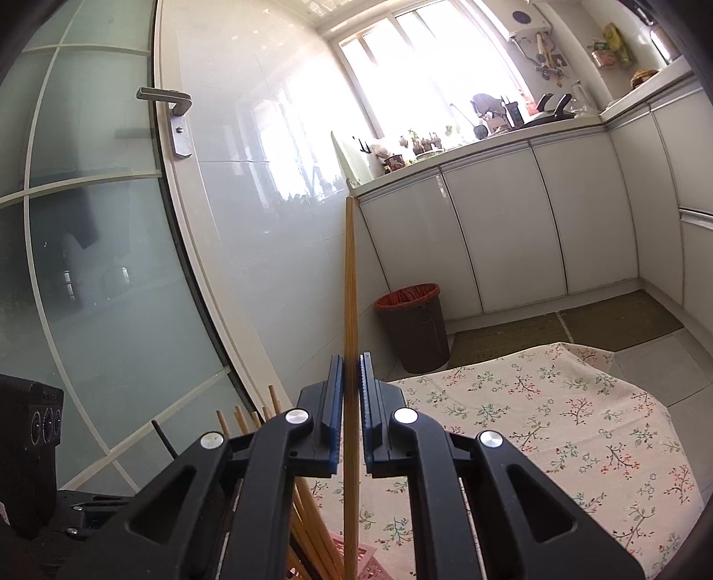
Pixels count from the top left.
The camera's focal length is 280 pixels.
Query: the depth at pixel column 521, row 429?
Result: 11.4 in
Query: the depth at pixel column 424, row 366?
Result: 40.7 in
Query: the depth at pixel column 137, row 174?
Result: 12.6 in
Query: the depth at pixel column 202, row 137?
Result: 21.3 in
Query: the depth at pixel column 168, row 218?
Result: 14.7 in
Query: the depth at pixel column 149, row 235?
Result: 13.4 in
